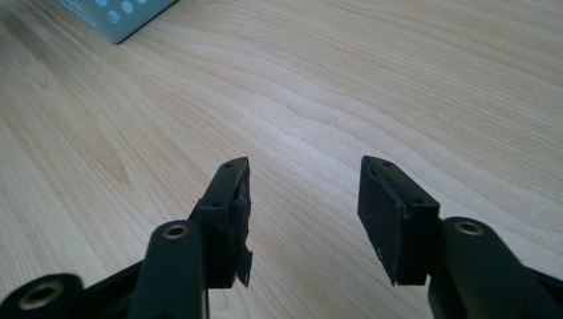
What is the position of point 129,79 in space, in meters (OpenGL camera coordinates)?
(-0.125, 0.066, -0.237)

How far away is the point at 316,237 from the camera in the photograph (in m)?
0.151

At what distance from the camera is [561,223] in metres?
0.136

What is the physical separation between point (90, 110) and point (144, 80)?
0.155ft

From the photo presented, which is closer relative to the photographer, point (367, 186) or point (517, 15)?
point (367, 186)

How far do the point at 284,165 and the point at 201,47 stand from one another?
0.452ft

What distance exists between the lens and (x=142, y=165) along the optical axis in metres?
0.191

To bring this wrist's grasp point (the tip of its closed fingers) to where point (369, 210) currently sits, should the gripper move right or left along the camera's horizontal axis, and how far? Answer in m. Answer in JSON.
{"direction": "right", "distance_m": 0.019}

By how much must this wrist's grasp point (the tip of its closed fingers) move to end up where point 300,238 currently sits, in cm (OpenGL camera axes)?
(0.2, -3.5, -4.0)

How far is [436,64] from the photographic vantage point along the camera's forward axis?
194mm

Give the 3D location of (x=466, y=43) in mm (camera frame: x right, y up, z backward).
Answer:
(128, 80, -198)

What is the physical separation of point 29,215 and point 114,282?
0.582 ft

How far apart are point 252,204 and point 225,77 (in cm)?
10.6

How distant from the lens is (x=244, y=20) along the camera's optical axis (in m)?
0.250

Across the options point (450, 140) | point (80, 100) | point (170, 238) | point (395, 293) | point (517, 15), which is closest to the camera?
point (170, 238)

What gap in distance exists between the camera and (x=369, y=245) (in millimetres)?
145

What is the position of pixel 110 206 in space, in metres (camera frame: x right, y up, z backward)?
(-0.107, -0.030, -0.180)

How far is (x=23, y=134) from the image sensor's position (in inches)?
8.87

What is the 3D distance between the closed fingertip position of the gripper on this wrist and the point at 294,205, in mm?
53

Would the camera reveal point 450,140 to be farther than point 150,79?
No

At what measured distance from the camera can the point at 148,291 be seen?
0.170 ft

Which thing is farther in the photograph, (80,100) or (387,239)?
(80,100)

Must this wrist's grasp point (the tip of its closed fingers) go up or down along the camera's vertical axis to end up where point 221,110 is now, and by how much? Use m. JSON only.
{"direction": "up", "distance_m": 0.041}

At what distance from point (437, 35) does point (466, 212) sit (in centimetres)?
13.2

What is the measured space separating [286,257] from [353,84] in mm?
122

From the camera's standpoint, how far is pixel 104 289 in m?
0.061

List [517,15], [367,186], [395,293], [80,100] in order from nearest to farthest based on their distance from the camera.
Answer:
[367,186], [395,293], [517,15], [80,100]
